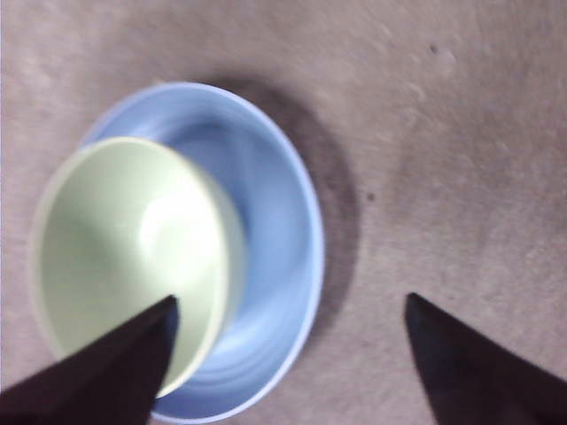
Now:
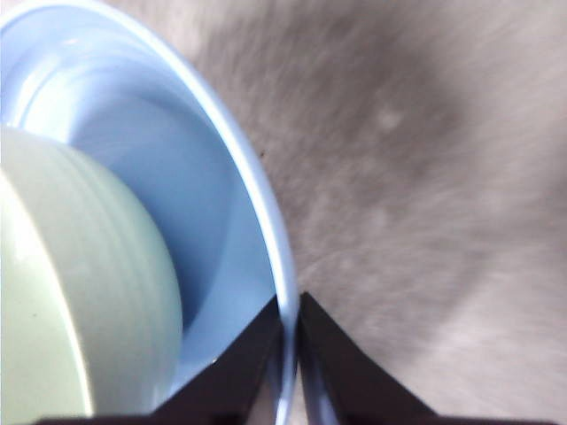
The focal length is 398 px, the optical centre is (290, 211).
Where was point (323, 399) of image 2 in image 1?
on the gripper
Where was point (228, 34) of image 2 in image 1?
[60, 67]
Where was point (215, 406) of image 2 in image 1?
on the gripper
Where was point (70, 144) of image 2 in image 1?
out of view
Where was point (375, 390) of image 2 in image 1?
on the gripper
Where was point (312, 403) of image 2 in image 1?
on the gripper
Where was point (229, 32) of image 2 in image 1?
[60, 65]
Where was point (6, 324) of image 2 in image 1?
out of view
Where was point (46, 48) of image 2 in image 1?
out of view
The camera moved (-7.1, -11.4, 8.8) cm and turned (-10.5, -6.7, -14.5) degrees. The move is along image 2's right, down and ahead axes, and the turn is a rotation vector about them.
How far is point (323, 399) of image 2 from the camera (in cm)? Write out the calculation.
Same point in image 1: it moves with the camera, so can't triangulate
Depth by eye ≈ 8.2 cm
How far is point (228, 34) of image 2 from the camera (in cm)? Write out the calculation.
Same point in image 1: (60, 67)
Lens distortion: small
With the camera's turn undone = (60, 67) rotated by (10.5, 6.7, 14.5) degrees = (152, -63)
Disparity in y = -63 − 34 = -97 px
Pixels from centre = -63 − 211 = -274 px
Depth = (focal length × move down − pixels from centre × move ahead) ÷ disparity = (398 × (-11.4) − (-274) × 8.8) ÷ (-97) = (-4537.2 − (-2411.2)) ÷ (-97) = -2126 ÷ (-97) = 21.9 cm
